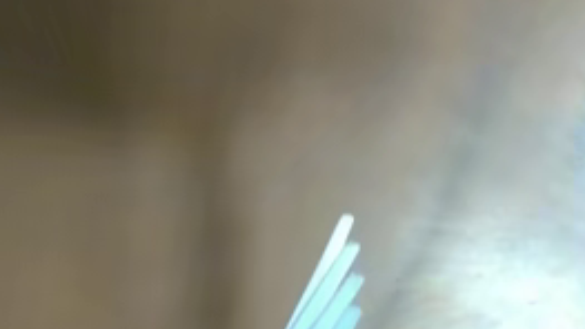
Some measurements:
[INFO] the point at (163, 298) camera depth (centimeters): 15.0
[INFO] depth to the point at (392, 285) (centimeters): 14.5
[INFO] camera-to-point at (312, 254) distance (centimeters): 14.4
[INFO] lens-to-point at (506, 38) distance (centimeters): 12.9
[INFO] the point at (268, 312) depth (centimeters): 14.9
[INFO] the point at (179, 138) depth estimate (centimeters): 13.9
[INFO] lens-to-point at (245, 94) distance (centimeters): 13.6
